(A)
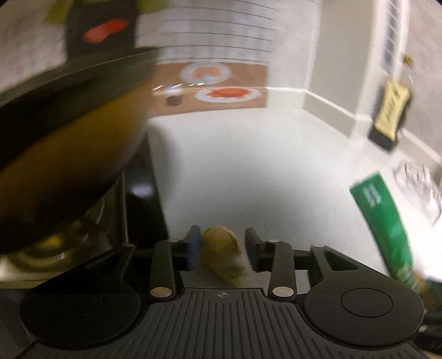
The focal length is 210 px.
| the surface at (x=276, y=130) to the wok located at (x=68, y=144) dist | 41.4 centimeters |
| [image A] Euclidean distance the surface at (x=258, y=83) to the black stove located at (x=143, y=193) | 41.7 centimeters |
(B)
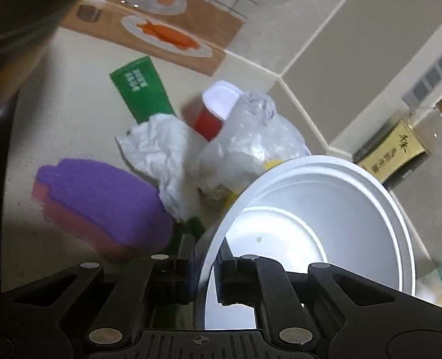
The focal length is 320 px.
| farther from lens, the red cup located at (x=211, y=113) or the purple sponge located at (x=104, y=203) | The red cup |
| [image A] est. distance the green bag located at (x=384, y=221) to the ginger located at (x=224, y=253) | 21.5 centimeters |
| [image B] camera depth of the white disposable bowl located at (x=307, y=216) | 20.4 centimeters |
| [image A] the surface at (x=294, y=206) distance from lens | 24.8 centimeters |
